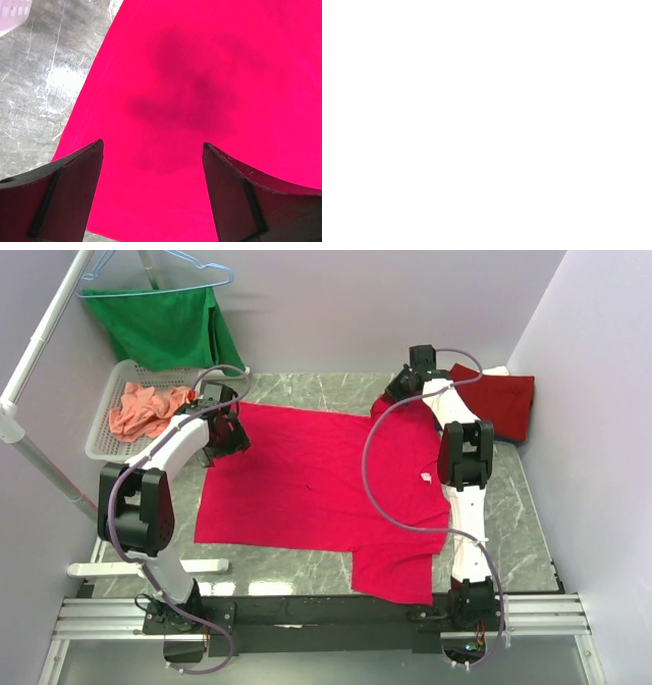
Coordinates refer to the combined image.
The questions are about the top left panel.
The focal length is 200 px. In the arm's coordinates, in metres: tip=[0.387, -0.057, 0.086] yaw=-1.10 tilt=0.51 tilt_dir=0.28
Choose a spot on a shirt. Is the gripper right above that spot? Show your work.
Shirt: at (201, 75)
Where the gripper would land: (148, 113)
Offset right in the picture ≈ 0.056 m
Offset up in the picture ≈ 0.041 m
Picture right, in the arm's axes = (cos(yaw), sin(yaw)) = (cos(-1.10), sin(-1.10)) = (0.454, -0.891)
Picture up, in the arm's axes = (-sin(yaw), cos(yaw)) = (0.891, 0.454)
Move = offset right * picture right + offset up * picture up = 0.056 * (0.454, -0.891) + 0.041 * (0.891, 0.454) = (0.062, -0.031) m
Goal = tip + move = (0.387, -0.057) + (0.062, -0.031) = (0.449, -0.088) m
Distance to move = sqrt(0.062^2 + (-0.031)^2) = 0.069 m
Lined up (within 0.02 m)? 0.069 >= 0.02, so no
